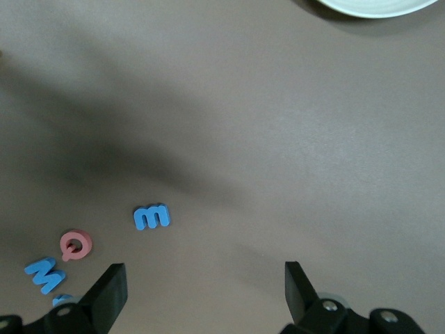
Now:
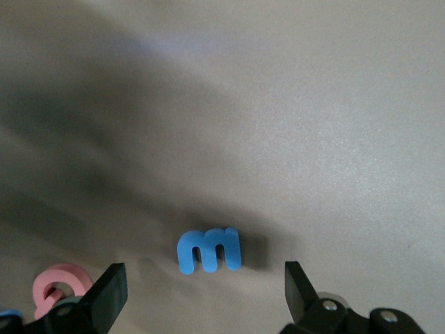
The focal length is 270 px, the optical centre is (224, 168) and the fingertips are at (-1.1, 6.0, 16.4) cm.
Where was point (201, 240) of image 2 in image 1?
[146, 211]
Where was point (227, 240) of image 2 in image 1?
[159, 210]
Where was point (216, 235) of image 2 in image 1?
[154, 208]
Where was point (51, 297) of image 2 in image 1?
[70, 247]
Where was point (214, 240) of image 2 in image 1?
[153, 210]
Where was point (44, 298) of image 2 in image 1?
[66, 248]
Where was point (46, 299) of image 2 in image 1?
[68, 248]
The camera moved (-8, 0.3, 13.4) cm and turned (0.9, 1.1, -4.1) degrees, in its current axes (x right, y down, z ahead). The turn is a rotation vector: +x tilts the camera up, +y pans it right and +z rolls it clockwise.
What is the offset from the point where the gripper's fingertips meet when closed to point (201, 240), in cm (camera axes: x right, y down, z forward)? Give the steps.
In image 1: (146, 211)
Lens distortion: small
Without the rotation = (146, 211) rotated by (-0.9, -1.1, 4.1) degrees = (137, 210)
Disparity in x = 137 - 201 = -64 px
Pixels from centre = 137 - 224 = -87 px
Depth = (focal length · move right - pixels from centre · move ahead) / disparity = (270 · (-8) - (-87) · 13.4) / (-64) = (-2160 - (-1165.8)) / (-64) = -994.2 / (-64) = 15.5 cm
Right of the camera = (x - centre x) · depth / focal length = (201 - 224) · 15.5 / 270 = -1.3 cm
Down from the camera = (y - centre y) · depth / focal length = (240 - 168) · 15.5 / 270 = 4.1 cm
From the fingertips = (right, down, depth) - fingertips = (-1.3, 4.1, 15.5) - (-1.1, 6.0, 16.4) = (-0.2, -1.9, -0.9) cm
Between the fingers? no
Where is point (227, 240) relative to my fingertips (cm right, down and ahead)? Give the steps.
In image 1: (159, 210)
Lens distortion: small
Without the rotation = (159, 210) rotated by (-0.9, -1.1, 4.1) degrees = (150, 210)
Disparity in x = 150 - 227 = -77 px
Pixels from centre = 150 - 224 = -74 px
Depth = (focal length · move right - pixels from centre · move ahead) / disparity = (270 · (-8) - (-74) · 13.4) / (-77) = (-2160 - (-991.6)) / (-77) = -1168.4 / (-77) = 15.2 cm
Right of the camera = (x - centre x) · depth / focal length = (227 - 224) · 15.2 / 270 = 0.2 cm
Down from the camera = (y - centre y) · depth / focal length = (240 - 168) · 15.2 / 270 = 4.1 cm
From the fingertips = (right, down, depth) - fingertips = (0.2, 4.1, 15.2) - (-1.1, 6.0, 16.4) = (1.3, -1.9, -1.2) cm
Between the fingers? no
